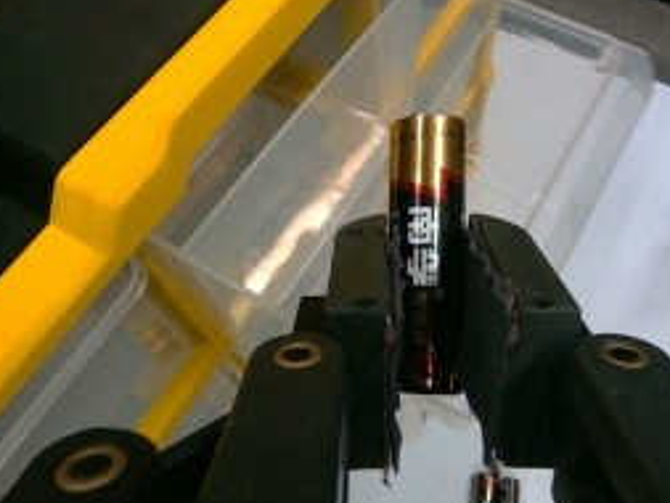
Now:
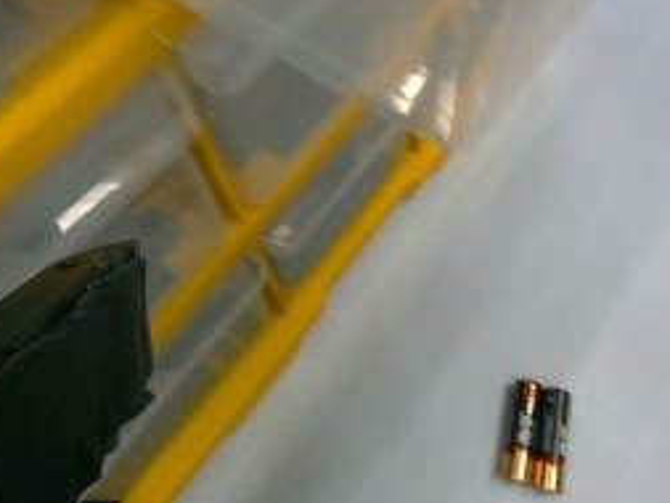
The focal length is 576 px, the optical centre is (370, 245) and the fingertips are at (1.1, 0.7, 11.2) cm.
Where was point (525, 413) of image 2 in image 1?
[485, 500]
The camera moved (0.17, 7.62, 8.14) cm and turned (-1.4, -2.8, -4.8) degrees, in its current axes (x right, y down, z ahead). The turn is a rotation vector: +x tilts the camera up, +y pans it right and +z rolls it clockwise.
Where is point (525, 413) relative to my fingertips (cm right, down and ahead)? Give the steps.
In image 1: (485, 500)
Lens distortion: small
With the camera's turn undone = (485, 500) rotated by (1.4, 2.8, 4.8) degrees = (492, 496)
Disparity in y = 496 − 413 = 83 px
Pixels from centre = 496 − 245 = 251 px
Depth = (focal length × move down − pixels from centre × move ahead) ÷ disparity = (576 × 7.62 − 251 × 8.14) ÷ 83 = (4389.12 − 2043.14) ÷ 83 = 2345.98 ÷ 83 = 28.3 cm
Right of the camera = (x − centre x) × depth ÷ focal length = (525 − 370) × 28.3 ÷ 576 = 7.6 cm
Down from the camera = (y − centre y) × depth ÷ focal length = (413 − 245) × 28.3 ÷ 576 = 8.3 cm
Offset = (right, down, depth) − fingertips = (7.6, 8.3, 28.3) − (1.1, 0.7, 11.2) = (6.5, 7.6, 17.1) cm
Between the fingers? no
